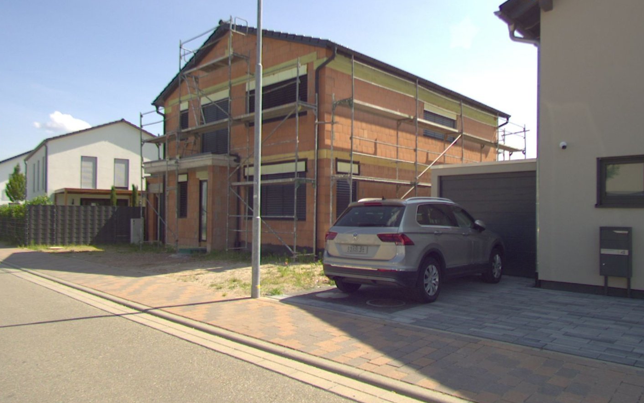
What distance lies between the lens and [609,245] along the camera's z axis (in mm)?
7568

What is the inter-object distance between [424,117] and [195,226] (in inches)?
372

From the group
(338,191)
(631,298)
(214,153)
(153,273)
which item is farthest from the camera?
(214,153)

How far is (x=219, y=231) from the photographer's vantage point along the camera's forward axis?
1508 cm

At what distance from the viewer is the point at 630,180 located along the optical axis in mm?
7833

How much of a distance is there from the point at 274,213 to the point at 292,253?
2664mm

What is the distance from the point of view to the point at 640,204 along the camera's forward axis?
25.0 feet

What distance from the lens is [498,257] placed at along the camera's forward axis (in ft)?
29.1

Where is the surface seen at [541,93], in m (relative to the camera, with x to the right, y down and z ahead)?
(4.32, -2.06, 8.83)

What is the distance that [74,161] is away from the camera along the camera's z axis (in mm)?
29719

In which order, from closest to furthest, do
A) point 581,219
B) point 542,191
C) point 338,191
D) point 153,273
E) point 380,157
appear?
point 581,219, point 542,191, point 153,273, point 338,191, point 380,157

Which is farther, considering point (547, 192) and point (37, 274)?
point (37, 274)

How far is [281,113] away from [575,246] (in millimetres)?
8213

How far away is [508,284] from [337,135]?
6289 millimetres

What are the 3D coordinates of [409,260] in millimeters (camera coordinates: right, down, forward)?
(1274, 834, 6594)

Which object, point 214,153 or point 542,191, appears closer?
point 542,191

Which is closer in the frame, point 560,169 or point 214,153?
point 560,169

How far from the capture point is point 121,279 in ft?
33.5

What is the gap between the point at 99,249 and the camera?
68.9 feet

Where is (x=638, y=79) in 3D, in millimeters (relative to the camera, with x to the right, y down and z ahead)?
(5333, -2002, 7543)

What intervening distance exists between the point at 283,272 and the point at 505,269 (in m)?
4.78

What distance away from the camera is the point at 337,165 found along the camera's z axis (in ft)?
42.8

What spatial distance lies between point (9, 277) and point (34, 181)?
27.2 meters
